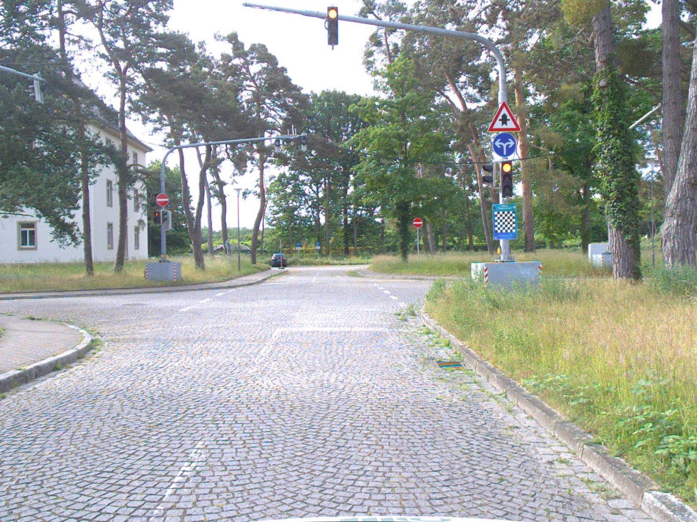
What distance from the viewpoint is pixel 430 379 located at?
8.51m

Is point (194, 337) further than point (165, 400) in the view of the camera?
Yes

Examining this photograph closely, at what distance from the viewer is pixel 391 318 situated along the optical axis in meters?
16.1

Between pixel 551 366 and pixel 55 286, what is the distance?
27.1 m

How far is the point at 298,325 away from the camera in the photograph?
14.5 metres

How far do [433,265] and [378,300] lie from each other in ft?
68.2

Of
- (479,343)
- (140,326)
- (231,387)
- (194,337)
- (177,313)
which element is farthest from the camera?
(177,313)

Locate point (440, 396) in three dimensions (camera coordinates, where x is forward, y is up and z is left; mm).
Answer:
(7525, -1384, -985)

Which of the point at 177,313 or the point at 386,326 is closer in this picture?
the point at 386,326

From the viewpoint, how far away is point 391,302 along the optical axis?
20407mm

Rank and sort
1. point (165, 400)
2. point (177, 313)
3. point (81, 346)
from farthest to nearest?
point (177, 313) → point (81, 346) → point (165, 400)

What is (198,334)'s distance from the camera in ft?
44.5

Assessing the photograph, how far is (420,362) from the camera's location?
9904mm

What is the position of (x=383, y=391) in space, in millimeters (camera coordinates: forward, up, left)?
(7790, -1375, -389)

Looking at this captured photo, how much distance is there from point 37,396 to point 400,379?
424cm

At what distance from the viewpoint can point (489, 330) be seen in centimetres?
1134

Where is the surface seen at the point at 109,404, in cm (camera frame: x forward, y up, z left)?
(737, -142, 249)

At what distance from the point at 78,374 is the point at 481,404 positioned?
18.3 feet

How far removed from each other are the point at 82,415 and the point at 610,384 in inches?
195

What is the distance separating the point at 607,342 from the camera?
23.0ft

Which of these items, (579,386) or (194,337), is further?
(194,337)

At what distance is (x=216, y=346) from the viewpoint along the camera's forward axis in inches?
454

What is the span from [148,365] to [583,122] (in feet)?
132
